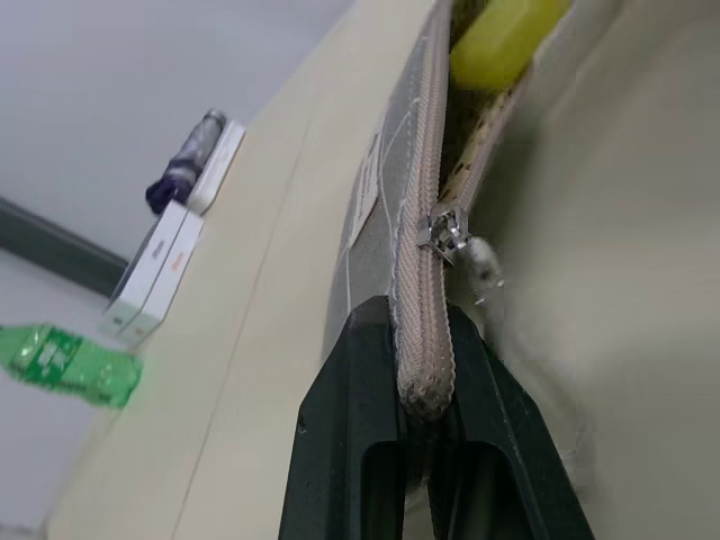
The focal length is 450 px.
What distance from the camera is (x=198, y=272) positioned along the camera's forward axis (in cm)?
49.6

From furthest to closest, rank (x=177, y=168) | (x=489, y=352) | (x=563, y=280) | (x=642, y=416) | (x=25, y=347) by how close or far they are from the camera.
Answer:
1. (x=177, y=168)
2. (x=25, y=347)
3. (x=563, y=280)
4. (x=642, y=416)
5. (x=489, y=352)

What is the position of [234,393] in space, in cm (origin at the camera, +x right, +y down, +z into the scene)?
(-7.5, 7.3, 26.7)

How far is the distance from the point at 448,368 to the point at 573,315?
6.7cm

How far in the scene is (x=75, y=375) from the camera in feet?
1.39

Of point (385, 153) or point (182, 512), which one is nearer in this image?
point (385, 153)

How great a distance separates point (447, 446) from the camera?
0.204 feet

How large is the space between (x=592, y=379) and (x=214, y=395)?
0.805ft

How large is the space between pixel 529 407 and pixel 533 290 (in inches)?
2.84

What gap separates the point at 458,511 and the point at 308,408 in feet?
0.08

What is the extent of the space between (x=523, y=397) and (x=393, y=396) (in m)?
0.02

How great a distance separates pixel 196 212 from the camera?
0.64 meters

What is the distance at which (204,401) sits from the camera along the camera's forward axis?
0.30 m

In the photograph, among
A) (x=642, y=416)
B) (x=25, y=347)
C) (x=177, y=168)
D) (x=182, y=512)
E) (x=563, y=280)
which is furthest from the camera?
(x=177, y=168)

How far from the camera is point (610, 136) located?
0.14 m

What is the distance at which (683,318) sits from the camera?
0.10 metres

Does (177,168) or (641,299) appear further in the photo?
(177,168)

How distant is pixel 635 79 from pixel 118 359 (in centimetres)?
48.6

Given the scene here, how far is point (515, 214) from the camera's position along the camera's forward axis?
15.2 centimetres

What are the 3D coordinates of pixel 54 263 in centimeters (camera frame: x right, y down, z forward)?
(-56.9, -1.5, 82.3)

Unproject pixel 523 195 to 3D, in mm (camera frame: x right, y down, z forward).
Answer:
(57, -27, 154)

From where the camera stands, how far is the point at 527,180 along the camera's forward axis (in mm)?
157

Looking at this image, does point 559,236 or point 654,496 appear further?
point 559,236
